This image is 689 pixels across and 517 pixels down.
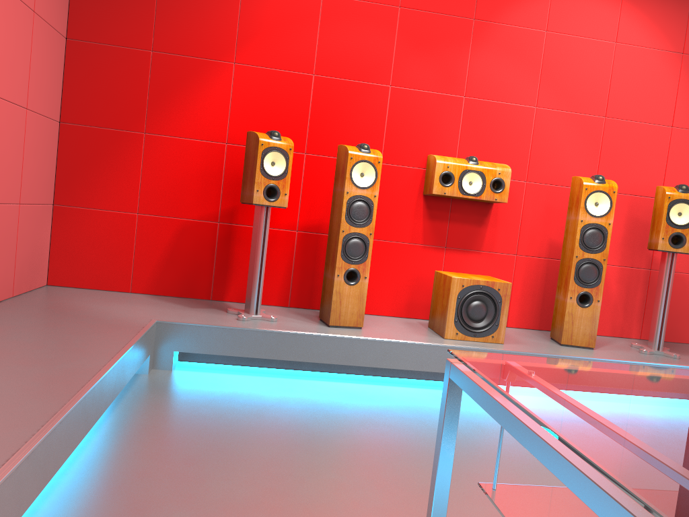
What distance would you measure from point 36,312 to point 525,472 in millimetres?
2331

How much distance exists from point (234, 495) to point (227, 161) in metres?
2.39

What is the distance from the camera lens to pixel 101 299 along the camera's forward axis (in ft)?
11.2

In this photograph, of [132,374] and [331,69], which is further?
[331,69]

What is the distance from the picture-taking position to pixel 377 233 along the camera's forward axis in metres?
3.93

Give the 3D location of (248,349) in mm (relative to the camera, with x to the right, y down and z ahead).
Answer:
(-497, 472, 3091)

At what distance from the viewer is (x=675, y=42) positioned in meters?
4.08

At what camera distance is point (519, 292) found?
13.4 ft

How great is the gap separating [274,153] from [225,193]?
658mm

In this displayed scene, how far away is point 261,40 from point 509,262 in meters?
2.18

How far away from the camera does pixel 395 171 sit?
12.8 feet

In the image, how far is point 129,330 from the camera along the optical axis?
2747mm

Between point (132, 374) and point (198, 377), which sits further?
point (198, 377)

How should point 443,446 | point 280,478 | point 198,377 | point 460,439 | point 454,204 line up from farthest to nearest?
1. point 454,204
2. point 198,377
3. point 460,439
4. point 280,478
5. point 443,446

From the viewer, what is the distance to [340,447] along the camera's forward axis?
2.29m

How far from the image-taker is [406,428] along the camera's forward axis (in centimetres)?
259

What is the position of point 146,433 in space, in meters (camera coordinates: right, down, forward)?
(-0.73, 0.65, 2.21)

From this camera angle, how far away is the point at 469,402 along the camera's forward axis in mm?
3090

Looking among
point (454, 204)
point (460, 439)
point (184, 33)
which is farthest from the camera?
point (454, 204)

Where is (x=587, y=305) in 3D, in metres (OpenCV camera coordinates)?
(1.46, 0.29, 3.59)

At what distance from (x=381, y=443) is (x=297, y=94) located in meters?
2.31

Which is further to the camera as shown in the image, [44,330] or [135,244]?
[135,244]

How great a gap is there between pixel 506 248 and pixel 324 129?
4.79 feet
